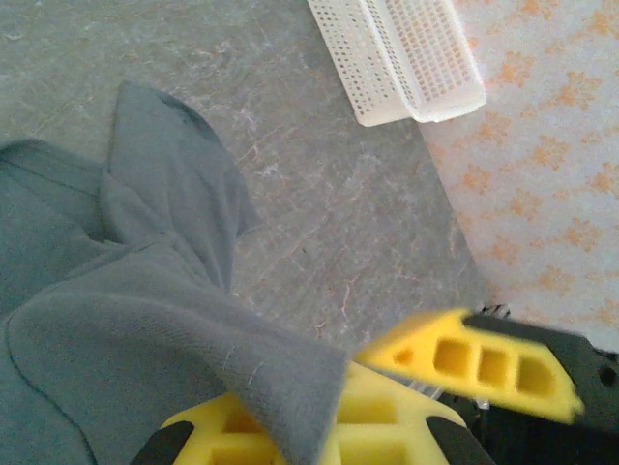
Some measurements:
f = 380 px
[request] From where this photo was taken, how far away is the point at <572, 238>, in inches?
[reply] 23.9 inches.
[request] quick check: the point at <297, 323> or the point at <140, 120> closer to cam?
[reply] The point at <140, 120>.
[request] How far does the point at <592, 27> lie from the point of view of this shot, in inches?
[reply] 20.3 inches.
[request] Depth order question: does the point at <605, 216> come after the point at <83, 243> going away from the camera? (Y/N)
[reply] Y.
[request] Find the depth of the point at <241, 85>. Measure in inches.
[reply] 17.7 inches.
